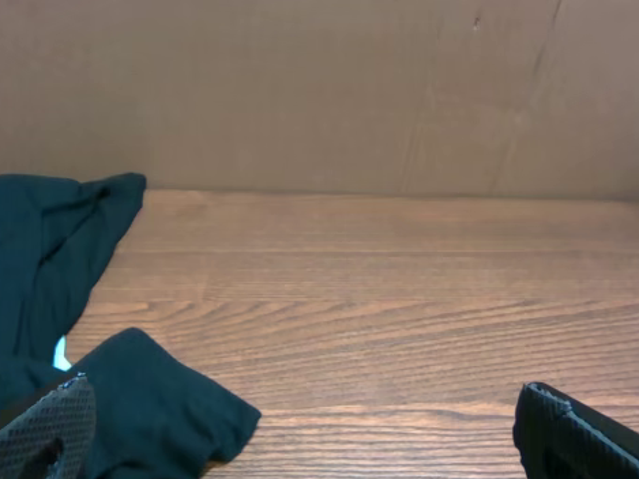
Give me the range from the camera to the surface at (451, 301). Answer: about 17.0 in
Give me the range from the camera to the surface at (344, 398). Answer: about 12.4 in
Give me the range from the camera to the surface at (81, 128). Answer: about 21.5 in
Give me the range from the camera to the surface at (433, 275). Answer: about 18.5 in
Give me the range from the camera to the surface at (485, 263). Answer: about 19.8 in
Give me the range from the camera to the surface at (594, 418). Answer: about 3.0 in
